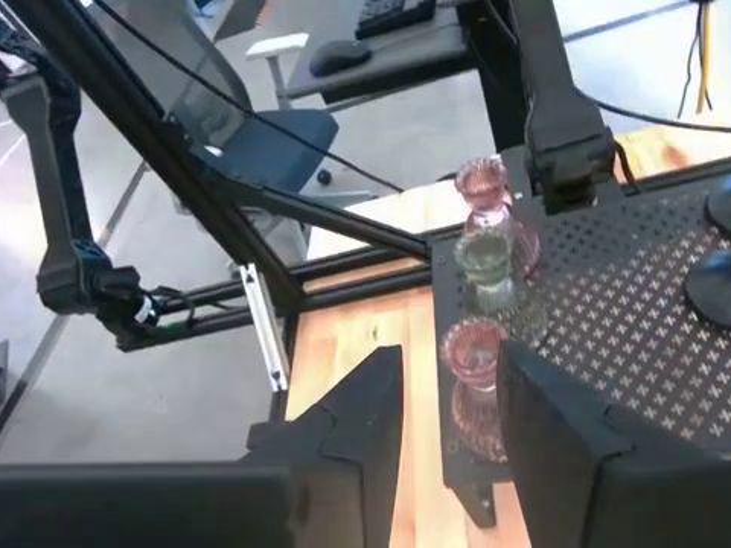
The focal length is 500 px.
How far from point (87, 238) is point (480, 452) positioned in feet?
1.856

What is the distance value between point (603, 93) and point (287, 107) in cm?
131.7

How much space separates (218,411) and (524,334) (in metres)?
1.577

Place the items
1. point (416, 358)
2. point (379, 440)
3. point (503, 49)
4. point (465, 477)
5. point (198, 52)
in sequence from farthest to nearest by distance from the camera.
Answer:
point (198, 52) > point (503, 49) > point (416, 358) > point (465, 477) > point (379, 440)

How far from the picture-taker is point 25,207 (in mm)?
3449

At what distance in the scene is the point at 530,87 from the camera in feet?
1.516

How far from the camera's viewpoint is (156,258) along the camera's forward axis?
2.490m

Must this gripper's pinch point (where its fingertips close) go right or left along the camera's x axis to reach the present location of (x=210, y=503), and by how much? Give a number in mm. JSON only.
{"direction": "left", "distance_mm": 31}

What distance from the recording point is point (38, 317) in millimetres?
2551

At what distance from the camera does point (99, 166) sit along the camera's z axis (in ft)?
11.255

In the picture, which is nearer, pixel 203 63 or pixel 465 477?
pixel 465 477

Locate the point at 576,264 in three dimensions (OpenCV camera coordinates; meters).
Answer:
(0.169, -0.008, 0.381)

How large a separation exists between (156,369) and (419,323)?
67.03 inches

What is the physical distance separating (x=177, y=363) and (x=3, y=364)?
3.380 feet

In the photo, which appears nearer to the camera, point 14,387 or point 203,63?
point 203,63

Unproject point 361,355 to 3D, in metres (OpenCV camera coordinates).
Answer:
(-0.003, 0.095, 0.575)

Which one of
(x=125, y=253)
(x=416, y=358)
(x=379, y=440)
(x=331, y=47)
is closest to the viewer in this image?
(x=379, y=440)

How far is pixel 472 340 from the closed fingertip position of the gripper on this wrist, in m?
0.172

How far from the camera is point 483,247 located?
1.039 feet

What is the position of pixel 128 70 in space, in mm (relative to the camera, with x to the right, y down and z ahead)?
(-196, -169, 426)

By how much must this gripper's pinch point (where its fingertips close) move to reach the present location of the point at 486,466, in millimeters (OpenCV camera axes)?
(59, 106, 204)

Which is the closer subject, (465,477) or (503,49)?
(465,477)

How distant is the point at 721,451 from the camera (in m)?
0.265

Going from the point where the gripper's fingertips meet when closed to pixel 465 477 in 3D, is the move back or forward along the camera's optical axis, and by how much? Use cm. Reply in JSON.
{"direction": "forward", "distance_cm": 20.7}

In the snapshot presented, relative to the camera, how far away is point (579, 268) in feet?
1.237

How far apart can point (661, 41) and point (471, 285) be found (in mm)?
2334

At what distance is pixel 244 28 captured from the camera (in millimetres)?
3947
